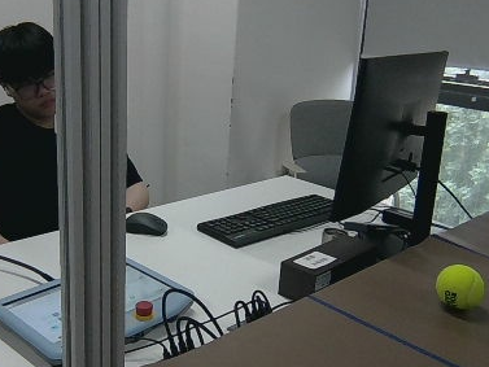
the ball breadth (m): 0.07
